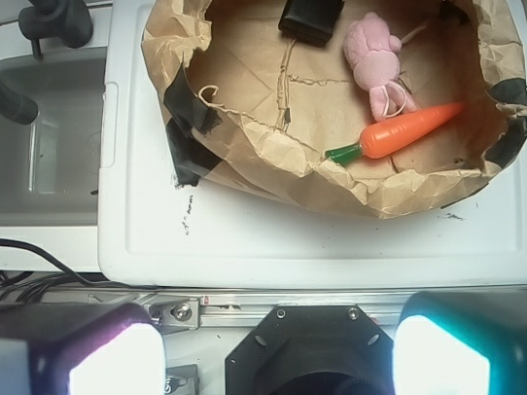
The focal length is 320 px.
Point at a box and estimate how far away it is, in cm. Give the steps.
Position in the image: (310, 11)
Edge pixels: (286, 3), (335, 23)
Apparent size = √((335 − 286)² + (23 − 3)²) = 53 px
Real size ≈ 4.8 cm
Distance from the camera = focal length × real size ÷ apparent size = 320 × 4.8 ÷ 53 = 29.0 cm
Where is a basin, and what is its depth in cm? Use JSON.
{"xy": [46, 156], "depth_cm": 30.5}
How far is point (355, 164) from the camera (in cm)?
28.6
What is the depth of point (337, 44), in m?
0.29
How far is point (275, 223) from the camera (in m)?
0.28
